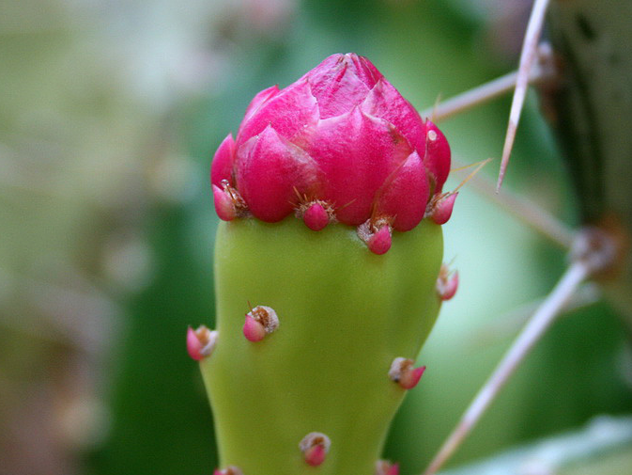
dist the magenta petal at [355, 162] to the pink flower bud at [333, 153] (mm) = 2
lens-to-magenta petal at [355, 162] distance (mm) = 138
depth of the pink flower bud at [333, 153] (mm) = 138
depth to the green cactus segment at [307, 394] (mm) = 148
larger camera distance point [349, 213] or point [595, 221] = point [595, 221]
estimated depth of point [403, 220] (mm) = 141
